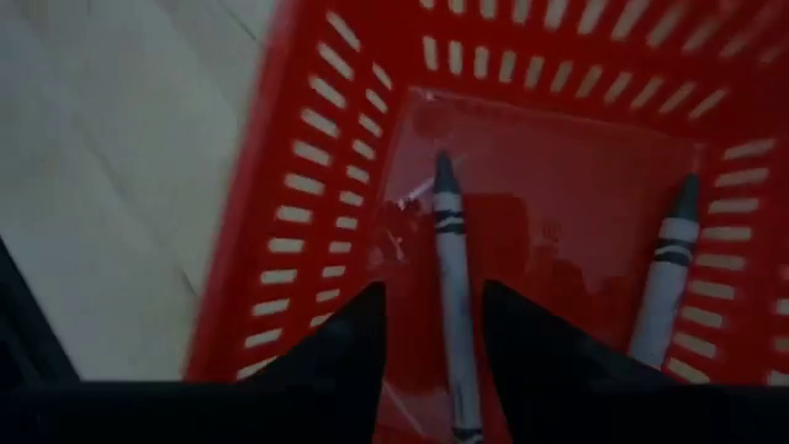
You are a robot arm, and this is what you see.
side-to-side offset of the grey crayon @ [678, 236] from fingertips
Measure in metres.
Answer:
Estimate: 0.062 metres to the right.
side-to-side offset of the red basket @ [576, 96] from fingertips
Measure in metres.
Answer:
Estimate: 0.039 metres to the right.
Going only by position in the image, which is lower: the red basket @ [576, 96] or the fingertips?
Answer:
In the image, the fingertips appear lower than the red basket @ [576, 96].
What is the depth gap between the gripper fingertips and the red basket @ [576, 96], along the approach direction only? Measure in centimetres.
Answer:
Estimated 2.0 centimetres.
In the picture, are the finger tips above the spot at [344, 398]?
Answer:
Yes.
